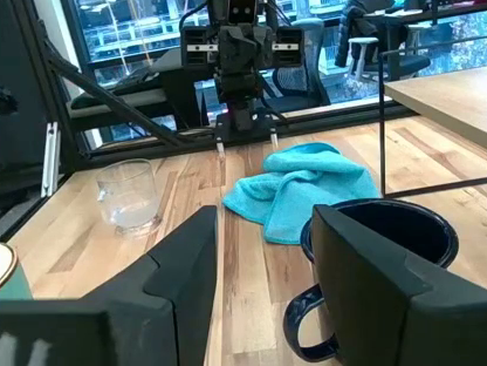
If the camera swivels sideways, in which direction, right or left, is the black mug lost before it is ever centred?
left
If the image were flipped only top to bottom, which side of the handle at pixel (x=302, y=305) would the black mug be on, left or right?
right
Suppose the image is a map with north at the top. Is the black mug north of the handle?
yes
